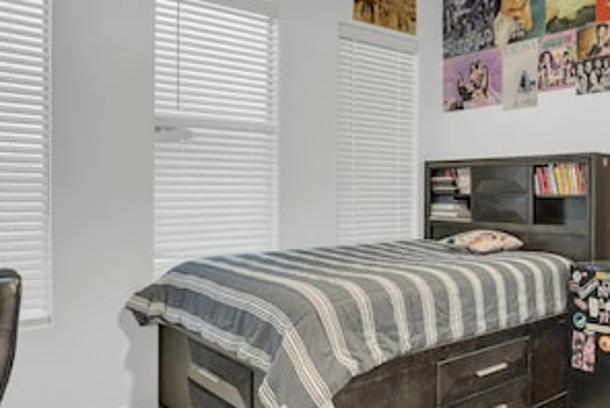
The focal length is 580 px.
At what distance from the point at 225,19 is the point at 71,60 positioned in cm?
84

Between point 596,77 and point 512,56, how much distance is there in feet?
2.15

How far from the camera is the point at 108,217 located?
10.0 ft

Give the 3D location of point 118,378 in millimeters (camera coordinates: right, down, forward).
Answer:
(-868, 846, 3098)

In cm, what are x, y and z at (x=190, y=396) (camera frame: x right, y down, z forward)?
(-48, 86, 278)

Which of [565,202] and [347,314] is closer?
[347,314]

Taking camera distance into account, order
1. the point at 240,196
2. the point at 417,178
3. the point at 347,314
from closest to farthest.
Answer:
the point at 347,314 → the point at 240,196 → the point at 417,178

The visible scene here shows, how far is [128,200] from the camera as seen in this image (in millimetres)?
3106

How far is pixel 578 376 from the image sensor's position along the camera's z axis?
2783 millimetres

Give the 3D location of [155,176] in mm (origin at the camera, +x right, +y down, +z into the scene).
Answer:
(-728, -146, 3203)

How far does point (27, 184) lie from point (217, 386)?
4.15 ft

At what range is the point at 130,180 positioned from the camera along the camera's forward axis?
311 cm

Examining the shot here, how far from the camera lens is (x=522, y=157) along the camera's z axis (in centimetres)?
336

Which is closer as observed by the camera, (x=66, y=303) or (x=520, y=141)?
(x=66, y=303)

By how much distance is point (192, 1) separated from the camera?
3.28 metres

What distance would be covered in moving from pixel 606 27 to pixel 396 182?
1701 millimetres

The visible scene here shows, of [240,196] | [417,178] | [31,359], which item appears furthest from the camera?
[417,178]

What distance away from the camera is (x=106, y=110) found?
3049mm

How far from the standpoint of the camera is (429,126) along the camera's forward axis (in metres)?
4.18

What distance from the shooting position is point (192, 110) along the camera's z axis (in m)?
3.30

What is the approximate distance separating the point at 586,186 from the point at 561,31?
39.6 inches

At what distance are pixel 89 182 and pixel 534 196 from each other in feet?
7.85

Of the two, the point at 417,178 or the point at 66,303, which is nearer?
the point at 66,303
